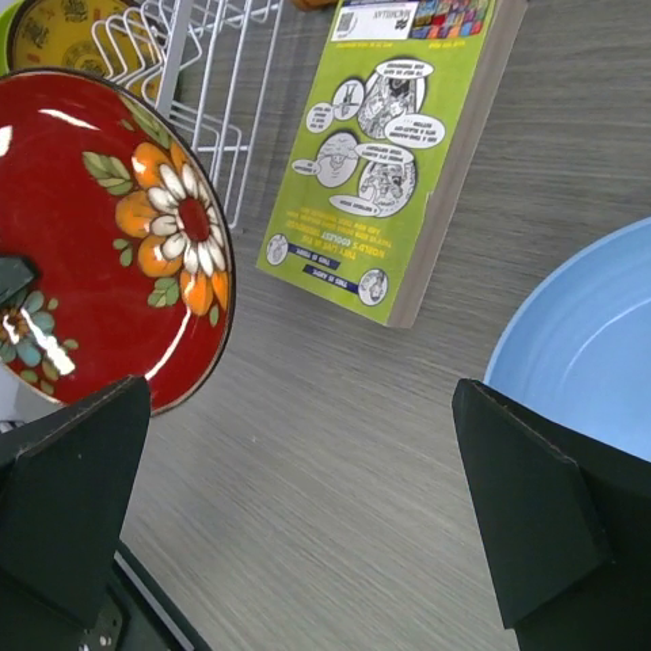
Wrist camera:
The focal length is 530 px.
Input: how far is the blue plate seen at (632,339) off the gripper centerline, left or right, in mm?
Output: 149 millimetres right
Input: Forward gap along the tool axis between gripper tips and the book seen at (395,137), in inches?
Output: Roughly 8.1 inches
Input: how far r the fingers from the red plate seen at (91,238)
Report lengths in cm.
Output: Roughly 14.9 centimetres
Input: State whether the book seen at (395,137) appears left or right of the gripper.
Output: Right
